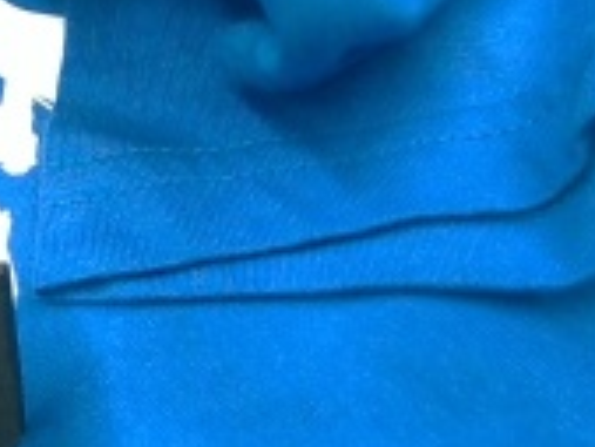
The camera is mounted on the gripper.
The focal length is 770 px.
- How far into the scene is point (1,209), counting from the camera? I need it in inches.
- 4 inches.
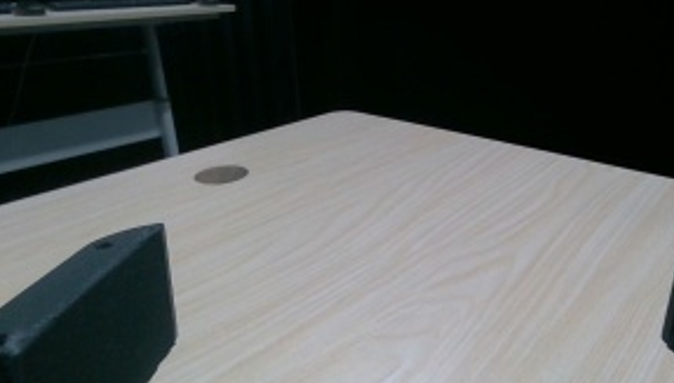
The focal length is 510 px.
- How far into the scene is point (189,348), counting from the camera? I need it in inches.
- 10 inches.
